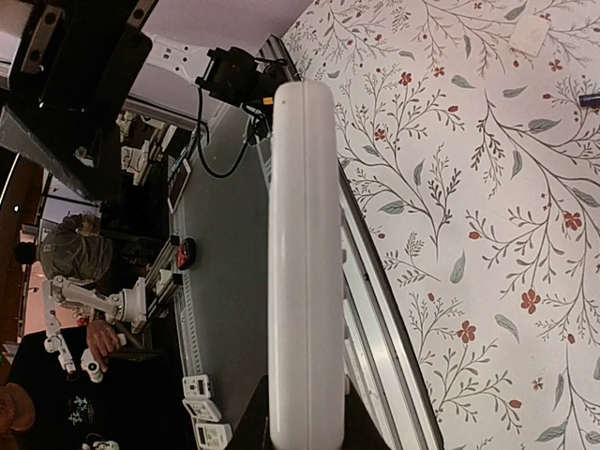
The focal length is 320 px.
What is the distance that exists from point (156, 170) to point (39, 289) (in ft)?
8.455

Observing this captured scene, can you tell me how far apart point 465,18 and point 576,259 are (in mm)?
286

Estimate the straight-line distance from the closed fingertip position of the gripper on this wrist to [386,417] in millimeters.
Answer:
255

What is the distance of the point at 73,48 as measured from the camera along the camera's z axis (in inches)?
4.51

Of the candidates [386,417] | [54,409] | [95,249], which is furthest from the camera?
[95,249]

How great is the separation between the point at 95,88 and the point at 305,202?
5.65 inches

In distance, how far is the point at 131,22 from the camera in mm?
127

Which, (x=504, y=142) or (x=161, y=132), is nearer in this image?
(x=504, y=142)

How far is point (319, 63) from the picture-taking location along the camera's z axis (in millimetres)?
480

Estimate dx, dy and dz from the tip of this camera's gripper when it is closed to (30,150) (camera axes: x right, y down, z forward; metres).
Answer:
(-0.114, -0.083, 0.004)

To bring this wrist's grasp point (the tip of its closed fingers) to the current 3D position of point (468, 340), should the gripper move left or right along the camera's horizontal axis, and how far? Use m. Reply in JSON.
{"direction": "right", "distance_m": 0.145}

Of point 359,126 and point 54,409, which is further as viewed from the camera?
point 54,409

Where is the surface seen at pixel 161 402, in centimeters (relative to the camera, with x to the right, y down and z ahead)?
(-42.5, 54.5, 80.7)

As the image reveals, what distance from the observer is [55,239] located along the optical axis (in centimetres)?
230.0

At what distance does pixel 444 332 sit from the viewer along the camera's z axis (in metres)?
0.262

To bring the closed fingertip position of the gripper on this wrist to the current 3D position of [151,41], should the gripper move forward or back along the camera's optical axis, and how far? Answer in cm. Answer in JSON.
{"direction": "forward", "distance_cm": 4.4}

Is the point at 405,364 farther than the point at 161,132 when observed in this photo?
No

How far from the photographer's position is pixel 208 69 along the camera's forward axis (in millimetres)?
432

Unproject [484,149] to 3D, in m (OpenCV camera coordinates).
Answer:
(0.171, -0.069, 0.262)

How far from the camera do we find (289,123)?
75mm

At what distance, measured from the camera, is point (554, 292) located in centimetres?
19.4

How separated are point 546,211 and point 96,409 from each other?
3.408 feet

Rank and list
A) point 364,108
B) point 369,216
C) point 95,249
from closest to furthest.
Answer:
point 369,216, point 364,108, point 95,249

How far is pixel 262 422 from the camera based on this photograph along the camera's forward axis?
67mm

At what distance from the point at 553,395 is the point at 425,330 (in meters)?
0.137

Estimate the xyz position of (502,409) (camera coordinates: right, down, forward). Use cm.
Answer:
(17.0, 15.6, 20.1)

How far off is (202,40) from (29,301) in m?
3.322
